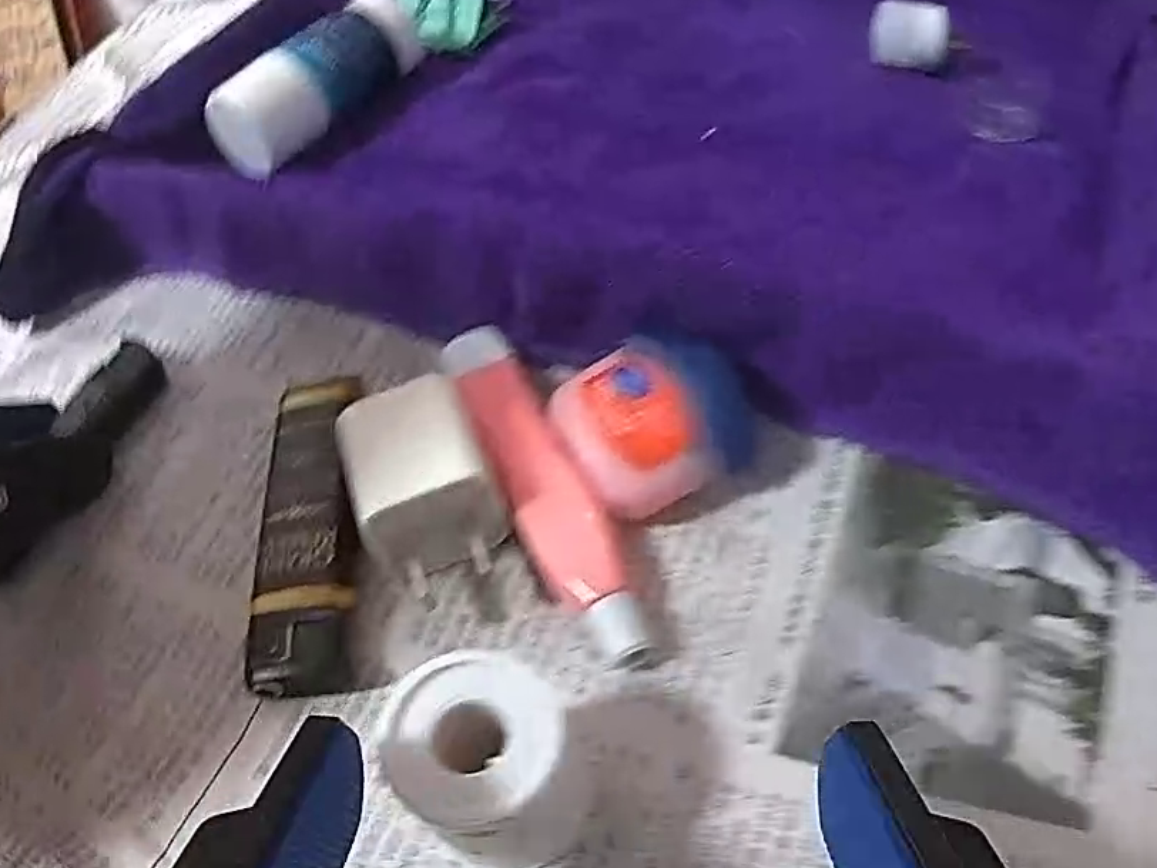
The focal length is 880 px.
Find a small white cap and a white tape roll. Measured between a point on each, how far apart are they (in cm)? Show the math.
Small white cap: at (909, 32), depth: about 23.8 cm
White tape roll: at (473, 758), depth: about 13.1 cm
Offset in the image plane: about 22.6 cm
Depth offset = 23.8 - 13.1 = 10.7 cm
Straight-line distance = sqrt(offset in the image plane^2 + depth offset^2) = sqrt(22.6^2 + 10.7^2) = 25.0 cm
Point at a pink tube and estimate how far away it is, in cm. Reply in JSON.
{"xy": [569, 533], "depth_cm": 16.5}
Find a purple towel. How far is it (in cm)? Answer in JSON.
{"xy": [680, 141], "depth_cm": 24.1}
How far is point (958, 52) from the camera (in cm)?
24.7
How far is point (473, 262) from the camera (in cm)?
19.0
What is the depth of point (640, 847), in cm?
14.0
